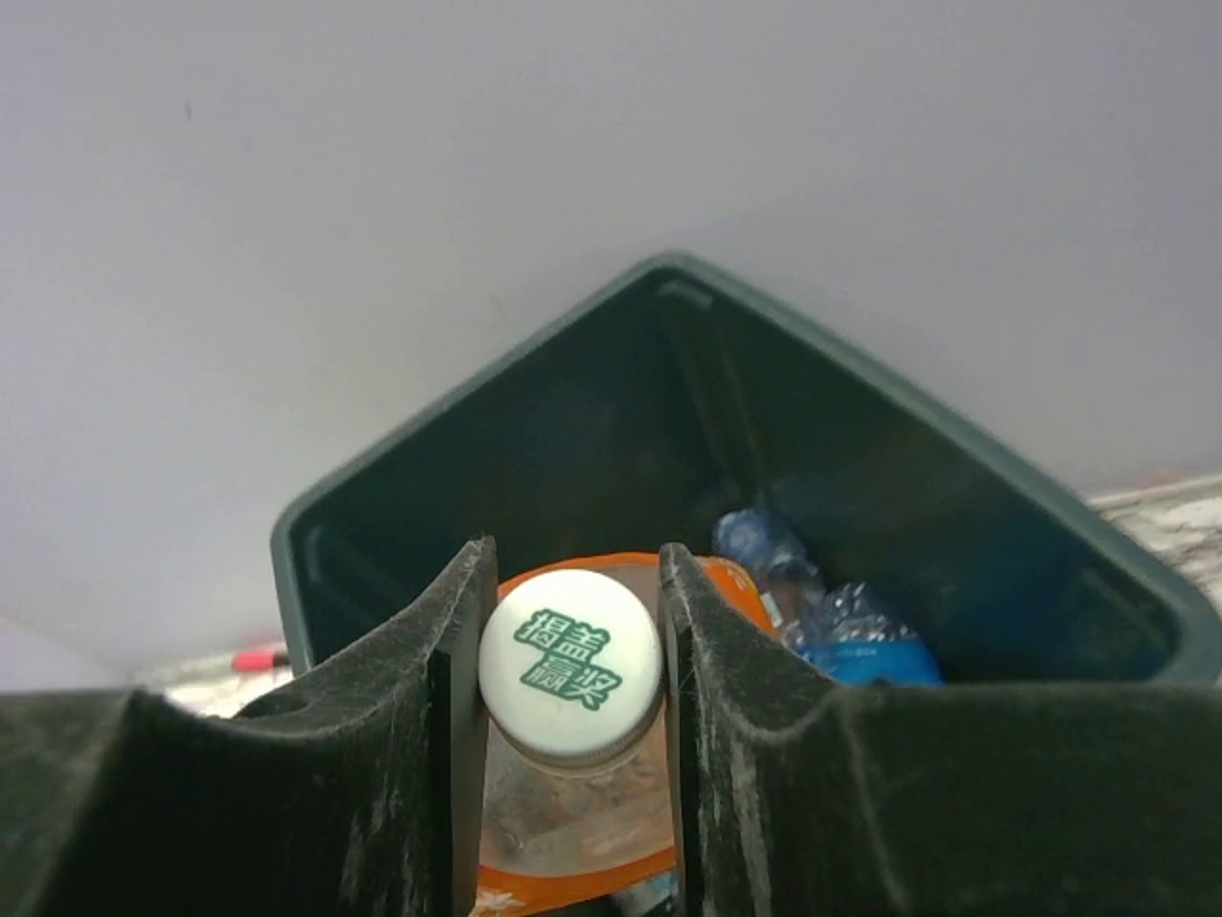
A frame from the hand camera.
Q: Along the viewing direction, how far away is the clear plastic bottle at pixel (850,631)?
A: 41.0 cm
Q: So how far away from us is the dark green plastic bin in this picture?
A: 46.6 cm
